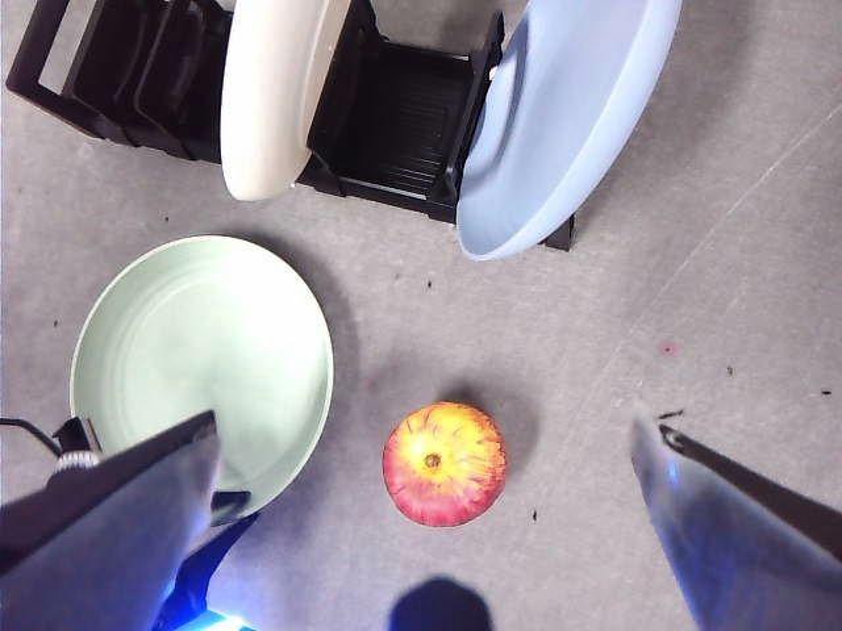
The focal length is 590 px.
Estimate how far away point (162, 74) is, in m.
0.409
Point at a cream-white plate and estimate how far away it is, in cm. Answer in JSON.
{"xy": [278, 92], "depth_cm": 27.7}
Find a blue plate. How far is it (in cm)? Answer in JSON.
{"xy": [566, 118], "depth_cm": 32.1}
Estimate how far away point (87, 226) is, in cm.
47.4
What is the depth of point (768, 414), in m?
0.354
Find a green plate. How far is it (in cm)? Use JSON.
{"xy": [199, 356], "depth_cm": 43.3}
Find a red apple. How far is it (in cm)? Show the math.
Position in the image: (446, 463)
Edges: (444, 401), (444, 526)
Size in pixels = 526 - 401 = 125 px
Real size ≈ 6.8 cm
Distance = focal length × real size / size in pixels = 590 × 6.8 / 125 = 32.1 cm
